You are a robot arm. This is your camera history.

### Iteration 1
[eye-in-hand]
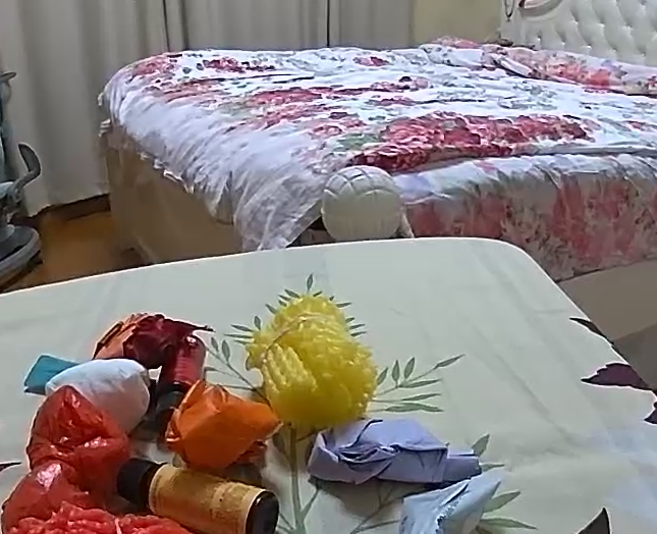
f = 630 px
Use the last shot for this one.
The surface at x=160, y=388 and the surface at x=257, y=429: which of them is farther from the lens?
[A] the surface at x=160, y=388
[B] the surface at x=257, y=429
[A] the surface at x=160, y=388

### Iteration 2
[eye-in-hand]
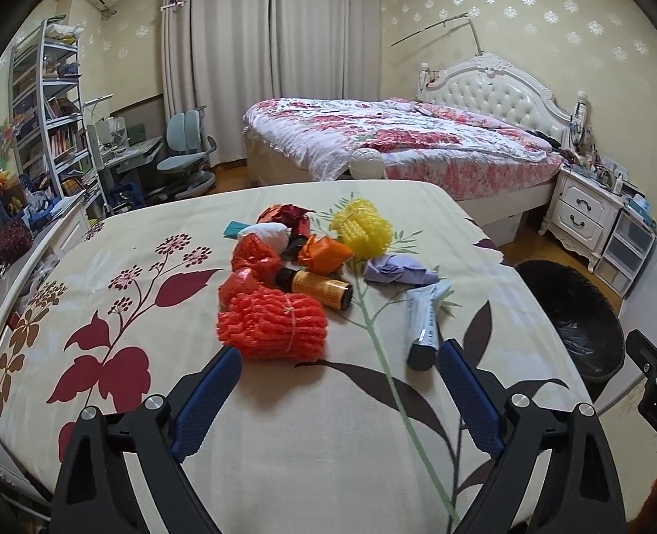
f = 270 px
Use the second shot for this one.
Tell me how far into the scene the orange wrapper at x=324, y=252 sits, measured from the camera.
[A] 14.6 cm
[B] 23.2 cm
[B] 23.2 cm
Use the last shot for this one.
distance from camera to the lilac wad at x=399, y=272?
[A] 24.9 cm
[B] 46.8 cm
[A] 24.9 cm
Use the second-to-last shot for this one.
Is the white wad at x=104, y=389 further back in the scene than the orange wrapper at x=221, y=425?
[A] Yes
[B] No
[A] Yes
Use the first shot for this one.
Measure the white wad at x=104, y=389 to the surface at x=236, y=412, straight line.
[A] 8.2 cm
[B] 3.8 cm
[A] 8.2 cm
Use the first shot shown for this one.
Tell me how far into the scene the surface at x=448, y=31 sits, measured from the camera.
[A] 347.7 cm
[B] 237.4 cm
[A] 347.7 cm
